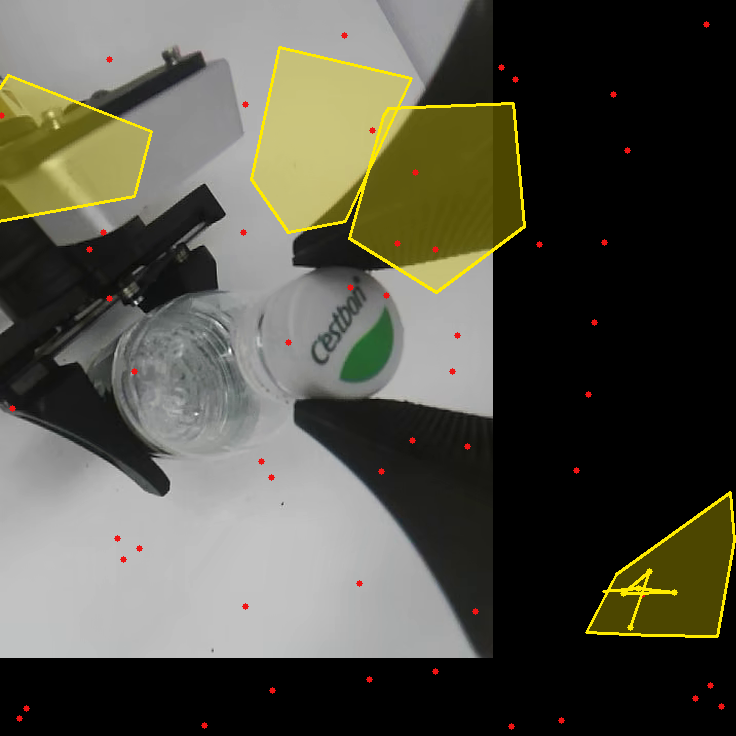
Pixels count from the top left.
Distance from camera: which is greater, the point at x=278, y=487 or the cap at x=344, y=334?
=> point at x=278, y=487
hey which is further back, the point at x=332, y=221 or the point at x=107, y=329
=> point at x=107, y=329
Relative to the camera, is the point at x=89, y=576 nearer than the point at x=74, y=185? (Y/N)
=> N
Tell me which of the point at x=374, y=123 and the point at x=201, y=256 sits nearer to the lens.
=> point at x=201, y=256
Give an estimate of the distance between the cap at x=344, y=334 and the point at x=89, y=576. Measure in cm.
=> 21.0
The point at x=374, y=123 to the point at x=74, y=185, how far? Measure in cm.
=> 39.2
